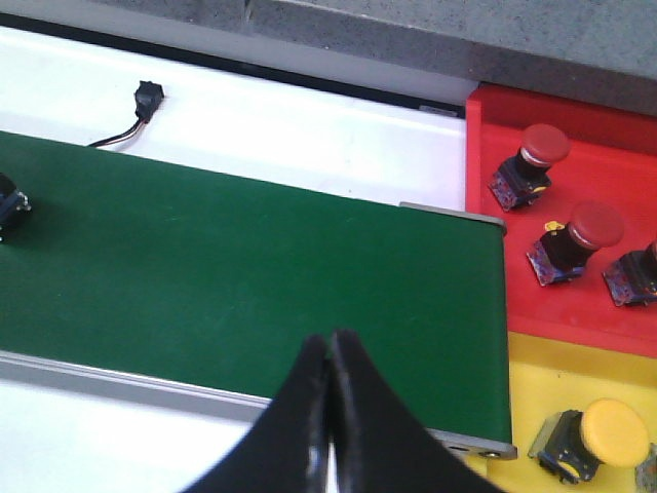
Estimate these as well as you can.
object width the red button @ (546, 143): 4cm
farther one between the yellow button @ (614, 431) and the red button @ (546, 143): the red button
